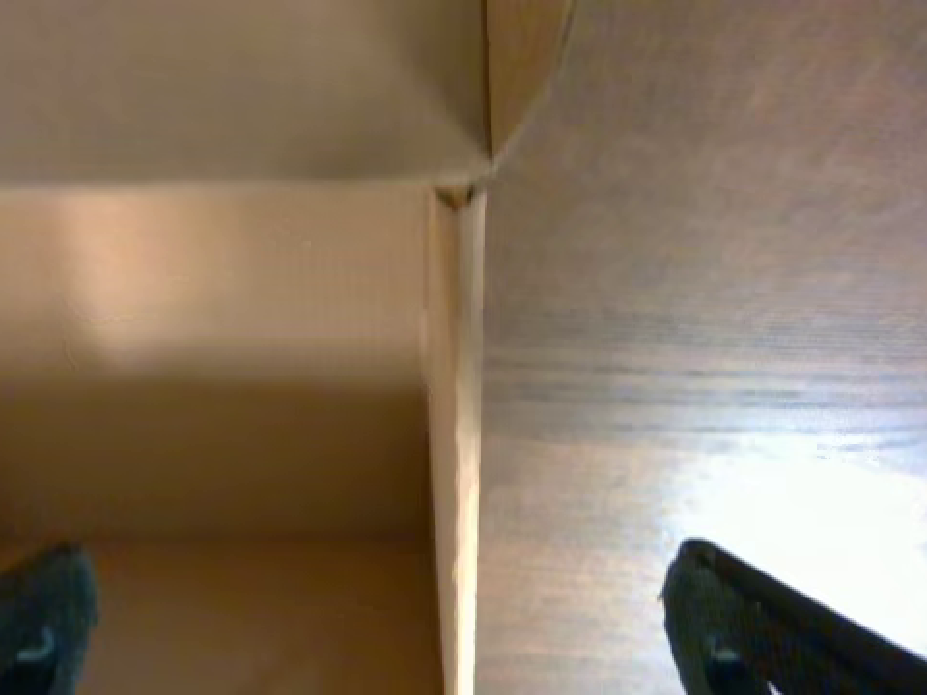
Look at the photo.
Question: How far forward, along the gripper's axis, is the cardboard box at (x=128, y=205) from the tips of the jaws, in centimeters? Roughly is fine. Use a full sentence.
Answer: Along the tool axis, the cardboard box at (x=128, y=205) sits beyond the tool tip by 13 cm.

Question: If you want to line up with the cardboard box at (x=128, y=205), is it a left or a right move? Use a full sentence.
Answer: The cardboard box at (x=128, y=205) is positioned to the gripper's left.

